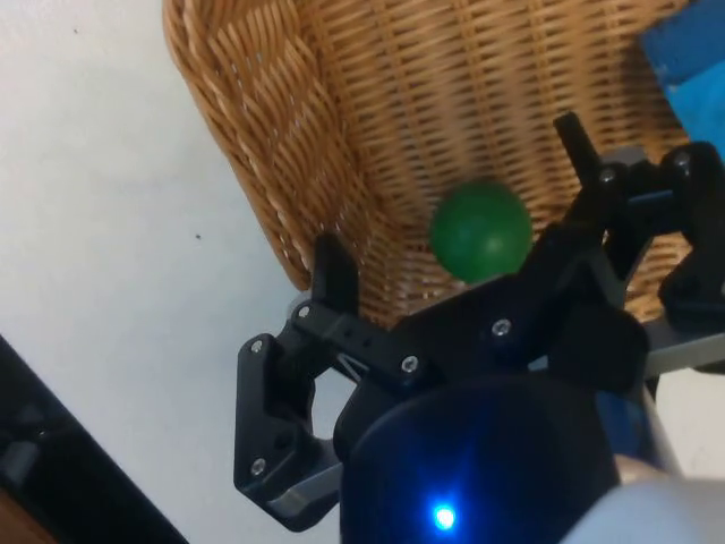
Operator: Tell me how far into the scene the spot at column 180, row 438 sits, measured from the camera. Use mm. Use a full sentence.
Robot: Along the camera's viewing axis, the spot at column 180, row 438 is 491 mm out.
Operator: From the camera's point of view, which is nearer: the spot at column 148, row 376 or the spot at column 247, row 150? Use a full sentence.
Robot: Between the spot at column 148, row 376 and the spot at column 247, row 150, the lens is nearest to the spot at column 247, row 150.
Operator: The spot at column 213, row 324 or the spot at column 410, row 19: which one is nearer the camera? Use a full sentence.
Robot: In the depth comparison of the spot at column 213, row 324 and the spot at column 410, row 19, the closer one is the spot at column 410, row 19.
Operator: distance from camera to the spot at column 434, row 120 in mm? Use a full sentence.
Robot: The distance between the camera and the spot at column 434, row 120 comes out to 289 mm.
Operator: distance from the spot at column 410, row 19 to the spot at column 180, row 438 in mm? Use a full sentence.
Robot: Between the spot at column 410, row 19 and the spot at column 180, row 438, the distance is 343 mm.
